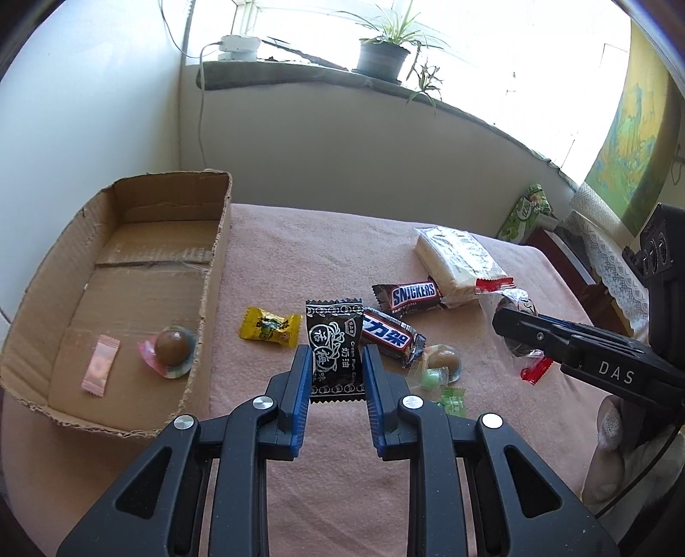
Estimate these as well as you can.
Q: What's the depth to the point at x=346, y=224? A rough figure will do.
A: 33 cm
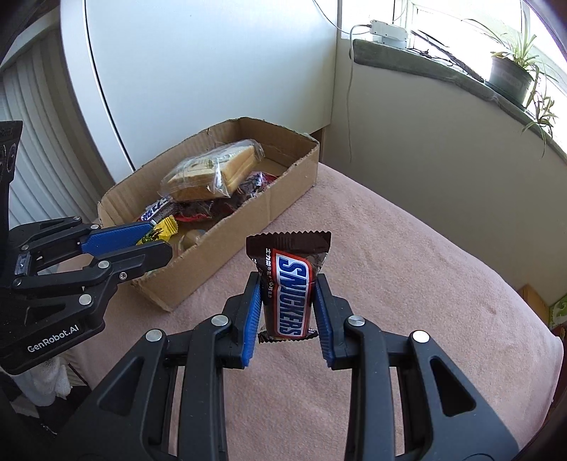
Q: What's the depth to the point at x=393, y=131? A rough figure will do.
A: 54 cm
